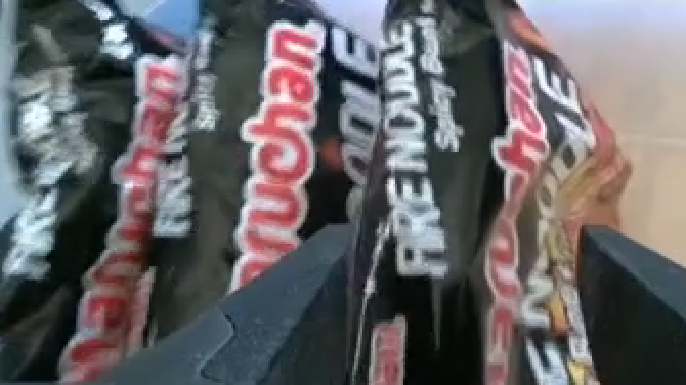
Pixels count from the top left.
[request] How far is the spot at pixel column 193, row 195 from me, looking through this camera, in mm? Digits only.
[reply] 141
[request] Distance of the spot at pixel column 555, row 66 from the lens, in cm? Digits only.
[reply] 14.6
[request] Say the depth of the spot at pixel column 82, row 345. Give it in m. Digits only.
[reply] 0.145
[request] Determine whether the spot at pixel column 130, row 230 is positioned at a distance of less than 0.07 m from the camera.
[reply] no
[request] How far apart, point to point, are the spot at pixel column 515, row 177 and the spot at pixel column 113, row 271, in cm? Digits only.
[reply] 8.7
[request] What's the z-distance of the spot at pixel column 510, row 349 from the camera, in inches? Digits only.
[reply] 4.9
